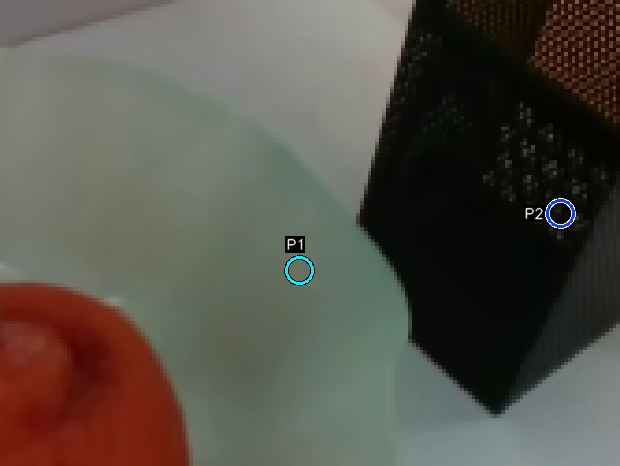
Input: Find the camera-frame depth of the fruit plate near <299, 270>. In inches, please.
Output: about 10.7 inches
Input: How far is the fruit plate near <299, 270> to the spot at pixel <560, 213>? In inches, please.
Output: about 2.8 inches
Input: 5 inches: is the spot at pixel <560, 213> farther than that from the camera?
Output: yes
